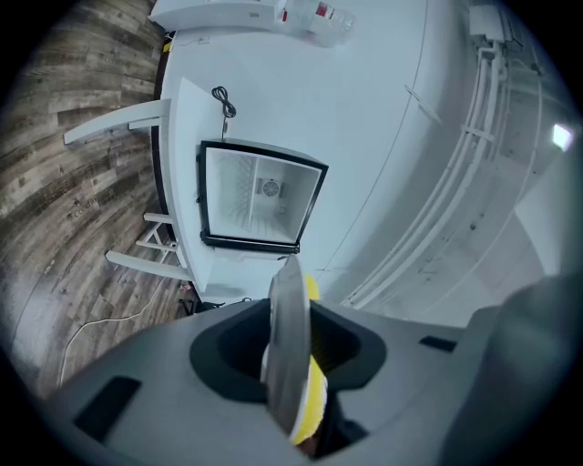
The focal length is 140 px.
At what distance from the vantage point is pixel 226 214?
71.6 centimetres

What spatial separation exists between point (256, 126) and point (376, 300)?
9.474 ft

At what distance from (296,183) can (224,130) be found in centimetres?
48.4

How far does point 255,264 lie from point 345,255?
129.3 centimetres

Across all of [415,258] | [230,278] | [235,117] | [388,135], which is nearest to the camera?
[235,117]

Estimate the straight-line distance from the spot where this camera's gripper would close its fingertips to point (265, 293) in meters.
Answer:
2.481

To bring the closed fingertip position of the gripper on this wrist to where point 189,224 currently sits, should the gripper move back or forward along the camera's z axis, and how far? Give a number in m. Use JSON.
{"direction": "forward", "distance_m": 0.337}

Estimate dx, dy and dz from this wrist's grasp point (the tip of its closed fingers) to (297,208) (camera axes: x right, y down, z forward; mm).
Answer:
(25, -175, 566)

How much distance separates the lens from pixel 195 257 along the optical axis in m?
0.530

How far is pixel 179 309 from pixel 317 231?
220.1 cm

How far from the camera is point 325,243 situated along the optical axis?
1.695 meters

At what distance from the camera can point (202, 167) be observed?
1.347 ft

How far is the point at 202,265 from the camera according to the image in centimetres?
62.9

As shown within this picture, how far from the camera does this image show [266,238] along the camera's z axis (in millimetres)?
662

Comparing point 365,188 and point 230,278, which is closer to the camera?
point 365,188

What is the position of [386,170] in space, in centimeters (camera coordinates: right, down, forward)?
(99.6, -65.4, 118.8)

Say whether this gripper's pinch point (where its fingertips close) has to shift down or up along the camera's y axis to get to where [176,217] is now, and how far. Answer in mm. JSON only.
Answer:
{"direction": "up", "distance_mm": 109}

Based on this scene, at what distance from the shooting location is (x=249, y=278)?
1957 millimetres

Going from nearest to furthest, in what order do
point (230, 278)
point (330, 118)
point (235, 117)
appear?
point (235, 117) < point (330, 118) < point (230, 278)

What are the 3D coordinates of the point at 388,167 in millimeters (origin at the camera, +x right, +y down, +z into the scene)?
(1012, -680, 1171)

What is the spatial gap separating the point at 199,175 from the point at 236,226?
302 millimetres

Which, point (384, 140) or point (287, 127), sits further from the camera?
point (384, 140)

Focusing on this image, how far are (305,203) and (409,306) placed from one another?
104.76 inches

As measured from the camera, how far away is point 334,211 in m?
1.412

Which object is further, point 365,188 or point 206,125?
point 365,188

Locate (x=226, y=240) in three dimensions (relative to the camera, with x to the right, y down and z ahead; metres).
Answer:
(-0.301, 0.035, 0.607)

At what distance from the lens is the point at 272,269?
75.25 inches
